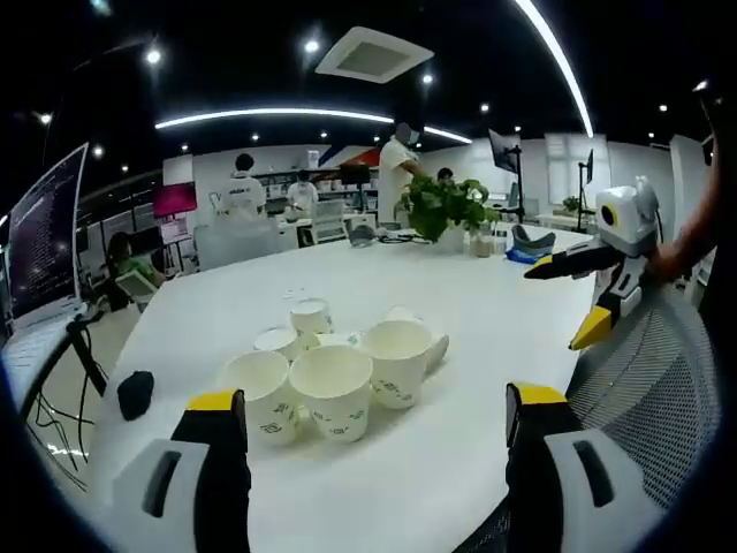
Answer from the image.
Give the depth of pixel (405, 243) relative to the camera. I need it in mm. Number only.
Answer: 1135
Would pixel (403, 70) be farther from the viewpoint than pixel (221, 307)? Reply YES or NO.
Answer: YES
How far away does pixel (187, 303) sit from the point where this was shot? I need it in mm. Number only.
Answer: 576
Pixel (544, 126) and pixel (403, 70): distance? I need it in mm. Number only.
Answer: 3922
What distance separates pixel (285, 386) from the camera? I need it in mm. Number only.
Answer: 186
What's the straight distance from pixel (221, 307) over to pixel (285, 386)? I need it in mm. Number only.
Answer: 482
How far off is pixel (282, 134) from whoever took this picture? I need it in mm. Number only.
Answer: 4491
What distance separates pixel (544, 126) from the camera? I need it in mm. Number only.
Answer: 3639
